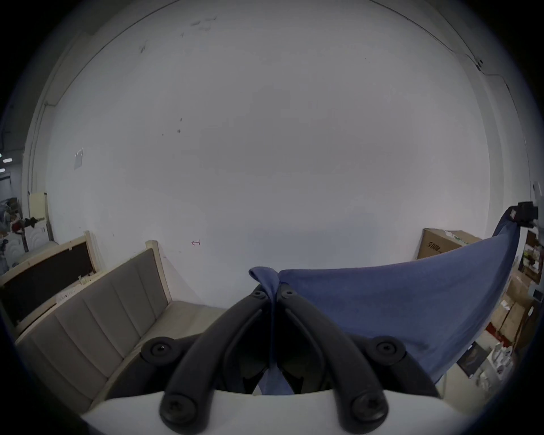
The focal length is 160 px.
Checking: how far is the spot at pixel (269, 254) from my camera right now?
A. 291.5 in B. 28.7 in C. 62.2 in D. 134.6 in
B.
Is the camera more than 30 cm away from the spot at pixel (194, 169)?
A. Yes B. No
A.
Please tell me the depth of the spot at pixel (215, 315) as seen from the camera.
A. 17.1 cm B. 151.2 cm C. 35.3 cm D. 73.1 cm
D.
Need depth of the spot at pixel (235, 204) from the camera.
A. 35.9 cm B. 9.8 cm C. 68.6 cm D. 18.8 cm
C.
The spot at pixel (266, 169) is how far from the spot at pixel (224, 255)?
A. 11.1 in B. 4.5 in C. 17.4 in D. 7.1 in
C.
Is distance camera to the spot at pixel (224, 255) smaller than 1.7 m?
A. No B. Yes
B.
